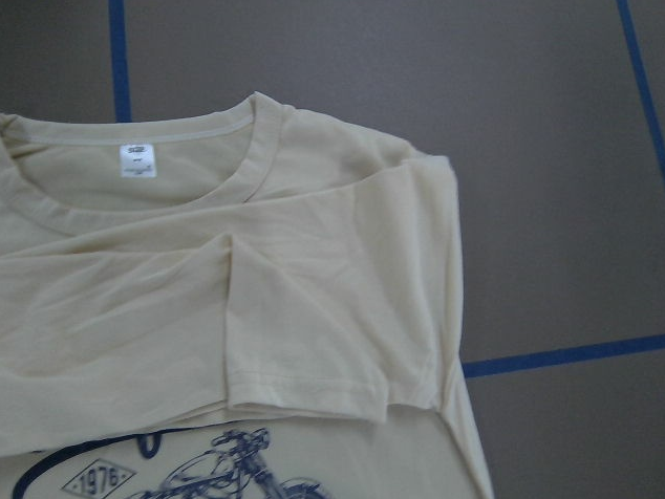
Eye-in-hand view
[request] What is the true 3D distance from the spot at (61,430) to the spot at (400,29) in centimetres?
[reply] Estimated: 35.2 cm.
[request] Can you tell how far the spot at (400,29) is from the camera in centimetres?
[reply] About 37.0 cm.
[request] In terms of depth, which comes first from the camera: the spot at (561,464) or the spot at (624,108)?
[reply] The spot at (561,464) is in front.
